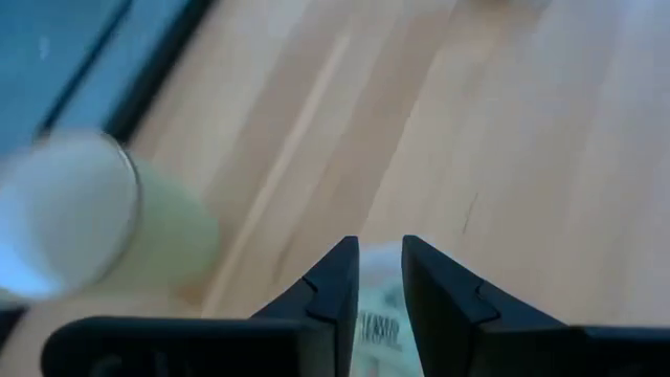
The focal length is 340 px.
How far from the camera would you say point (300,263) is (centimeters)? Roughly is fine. Maybe 27 cm.
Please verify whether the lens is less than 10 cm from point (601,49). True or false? false
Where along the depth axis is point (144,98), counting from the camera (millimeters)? About 319 mm.
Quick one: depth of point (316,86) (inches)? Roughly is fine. Around 12 in.
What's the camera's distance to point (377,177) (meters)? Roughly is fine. The depth is 0.28 m.
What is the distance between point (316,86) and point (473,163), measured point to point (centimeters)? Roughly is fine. They're about 15 cm apart.
